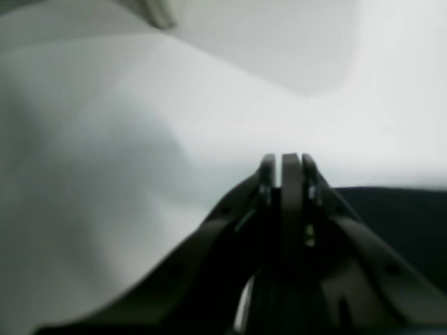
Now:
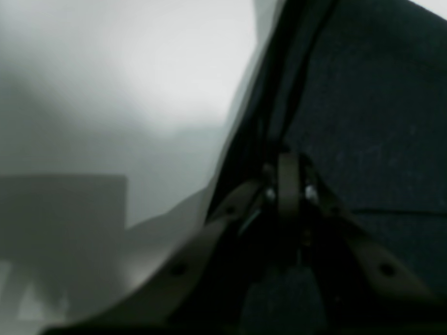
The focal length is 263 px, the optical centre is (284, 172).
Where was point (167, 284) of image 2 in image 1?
on the gripper
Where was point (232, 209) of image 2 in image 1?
on the gripper
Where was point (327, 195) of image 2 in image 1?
on the gripper
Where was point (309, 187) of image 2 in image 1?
on the gripper
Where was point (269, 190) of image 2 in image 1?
on the gripper
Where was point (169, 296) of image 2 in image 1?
on the gripper
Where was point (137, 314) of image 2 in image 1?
on the gripper
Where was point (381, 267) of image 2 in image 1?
on the gripper
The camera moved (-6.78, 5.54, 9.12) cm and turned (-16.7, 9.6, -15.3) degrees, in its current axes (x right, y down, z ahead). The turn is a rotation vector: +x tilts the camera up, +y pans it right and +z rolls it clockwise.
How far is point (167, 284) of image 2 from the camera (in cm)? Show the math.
Match in image 1: it moves with the camera, so can't triangulate
Depth by eye ≈ 5.8 cm
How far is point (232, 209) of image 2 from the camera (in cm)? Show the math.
Match in image 1: it moves with the camera, so can't triangulate
Depth by eye ≈ 8.8 cm
